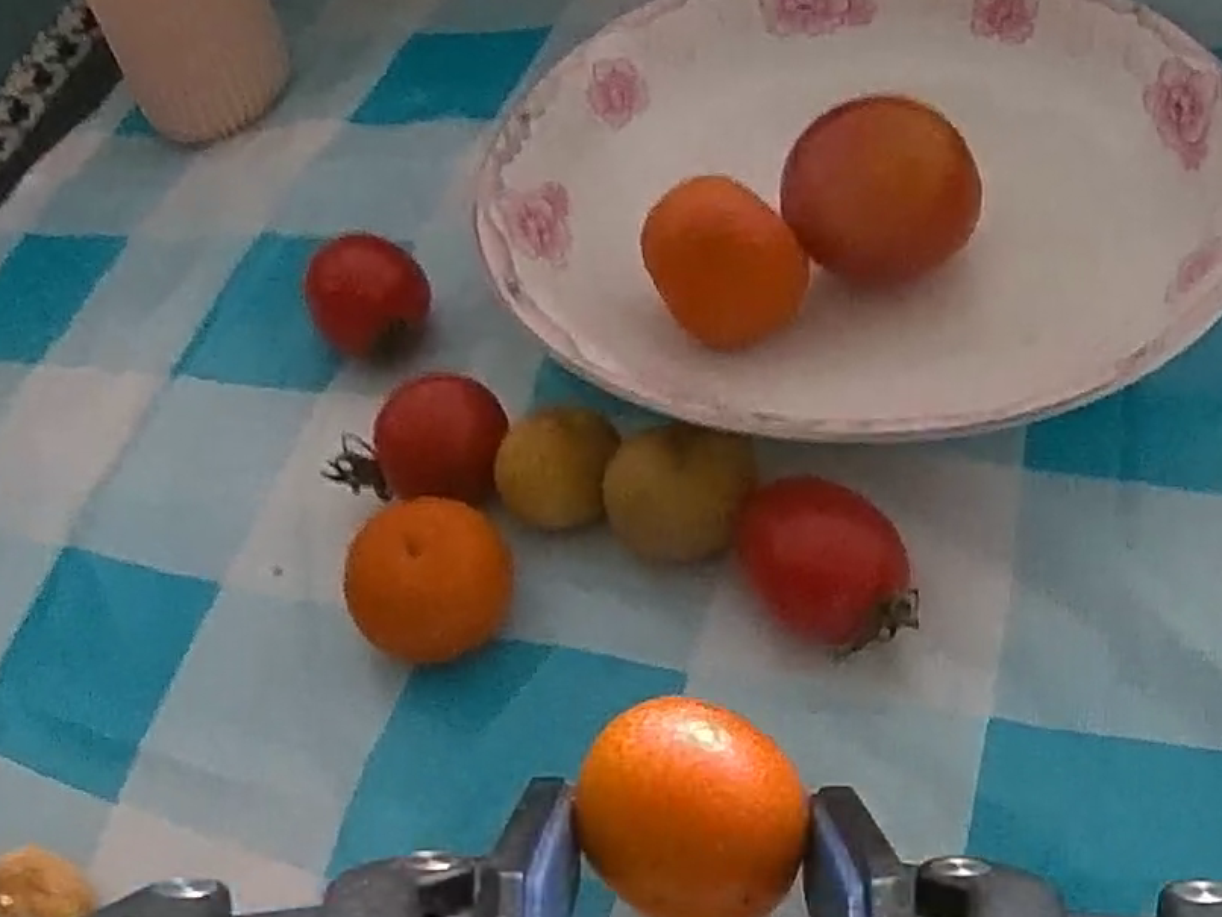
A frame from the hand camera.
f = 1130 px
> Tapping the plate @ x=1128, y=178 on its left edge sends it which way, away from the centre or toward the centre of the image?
away from the centre
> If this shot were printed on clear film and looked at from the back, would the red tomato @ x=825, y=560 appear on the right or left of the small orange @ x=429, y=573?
left
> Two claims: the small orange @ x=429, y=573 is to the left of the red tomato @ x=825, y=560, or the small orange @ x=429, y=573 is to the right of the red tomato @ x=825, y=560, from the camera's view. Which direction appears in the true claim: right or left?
left
